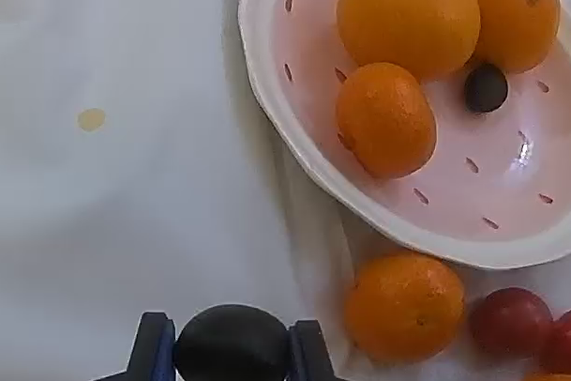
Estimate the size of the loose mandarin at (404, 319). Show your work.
Physical span ~ 3.9 cm
Edge pixels: (401, 251), (406, 363)
Span in the image = sqrt((406 - 401)**2 + (363 - 251)**2) = 112 px
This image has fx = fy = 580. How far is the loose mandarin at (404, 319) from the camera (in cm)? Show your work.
Depth = focal length * physical span / span in the image = 580 * 3.9 / 112 = 20.2 cm
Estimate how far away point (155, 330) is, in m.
0.113
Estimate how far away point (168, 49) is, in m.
0.225
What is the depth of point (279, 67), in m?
0.234
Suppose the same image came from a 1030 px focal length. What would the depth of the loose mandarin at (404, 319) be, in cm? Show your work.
Depth = focal length * physical span / span in the image = 1030 * 3.9 / 112 = 35.9 cm
